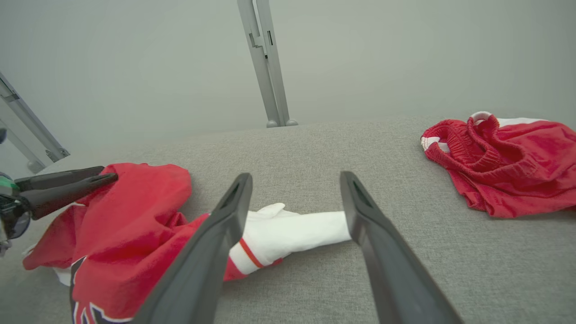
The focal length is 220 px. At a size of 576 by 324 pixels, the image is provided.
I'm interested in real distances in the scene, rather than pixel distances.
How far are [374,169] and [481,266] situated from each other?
0.136m

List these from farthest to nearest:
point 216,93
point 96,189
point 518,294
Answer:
point 216,93
point 96,189
point 518,294

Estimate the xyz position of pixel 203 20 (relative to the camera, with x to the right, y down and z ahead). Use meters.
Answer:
(-0.228, -0.384, 0.594)

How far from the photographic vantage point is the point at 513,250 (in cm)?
17.4

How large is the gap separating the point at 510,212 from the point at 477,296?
0.091 meters

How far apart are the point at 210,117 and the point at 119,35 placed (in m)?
0.350

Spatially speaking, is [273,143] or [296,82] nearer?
[273,143]

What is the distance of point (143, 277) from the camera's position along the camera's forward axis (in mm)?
149

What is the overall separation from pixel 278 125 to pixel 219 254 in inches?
27.63

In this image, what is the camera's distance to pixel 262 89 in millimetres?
690

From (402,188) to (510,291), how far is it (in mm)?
117

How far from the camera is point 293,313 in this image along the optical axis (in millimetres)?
169

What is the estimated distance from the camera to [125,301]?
0.143 meters

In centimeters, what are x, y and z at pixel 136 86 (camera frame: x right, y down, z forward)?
(-51.1, -25.5, 73.8)

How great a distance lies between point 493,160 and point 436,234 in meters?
0.092

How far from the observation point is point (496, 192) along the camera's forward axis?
0.203m

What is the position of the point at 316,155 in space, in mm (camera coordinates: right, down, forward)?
(43, -8, 322)

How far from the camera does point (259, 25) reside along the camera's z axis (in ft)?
1.895

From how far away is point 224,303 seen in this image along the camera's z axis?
182mm

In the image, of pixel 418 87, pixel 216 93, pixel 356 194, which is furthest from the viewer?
pixel 216 93

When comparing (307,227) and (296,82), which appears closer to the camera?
(307,227)

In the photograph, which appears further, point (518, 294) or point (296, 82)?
point (296, 82)

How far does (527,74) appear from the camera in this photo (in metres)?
0.539
